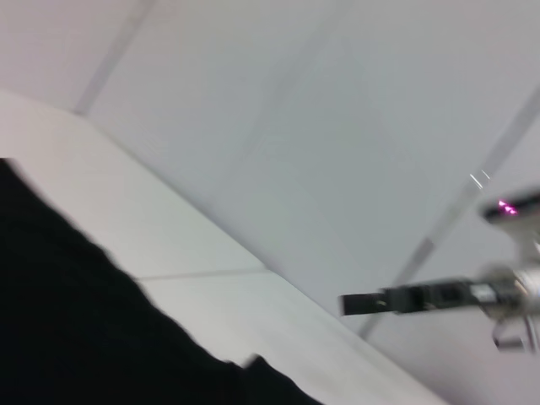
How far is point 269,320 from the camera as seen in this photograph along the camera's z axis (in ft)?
2.277

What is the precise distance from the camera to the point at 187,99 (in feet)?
3.316

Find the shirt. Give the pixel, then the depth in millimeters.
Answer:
[68,330], 415 millimeters

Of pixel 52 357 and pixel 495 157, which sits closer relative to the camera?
pixel 52 357

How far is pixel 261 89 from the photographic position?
95.2cm

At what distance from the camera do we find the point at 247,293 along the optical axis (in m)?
0.739

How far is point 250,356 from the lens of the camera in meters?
0.566

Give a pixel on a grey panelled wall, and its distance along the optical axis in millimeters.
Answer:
(295, 101), 926 millimeters

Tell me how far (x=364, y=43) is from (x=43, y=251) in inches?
24.84

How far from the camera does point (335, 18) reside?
2.976 ft

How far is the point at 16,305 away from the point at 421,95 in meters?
0.678

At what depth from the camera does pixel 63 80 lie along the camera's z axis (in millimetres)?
1027

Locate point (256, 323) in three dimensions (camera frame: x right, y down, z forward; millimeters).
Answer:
(-10, 152, 659)

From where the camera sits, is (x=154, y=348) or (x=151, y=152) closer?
(x=154, y=348)

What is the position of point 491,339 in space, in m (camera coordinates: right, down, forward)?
(0.345, 0.204, 0.788)

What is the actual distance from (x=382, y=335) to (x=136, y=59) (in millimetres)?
719

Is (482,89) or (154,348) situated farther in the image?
(482,89)

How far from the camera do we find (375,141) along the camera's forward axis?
868 mm

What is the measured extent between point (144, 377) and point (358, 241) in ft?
1.731
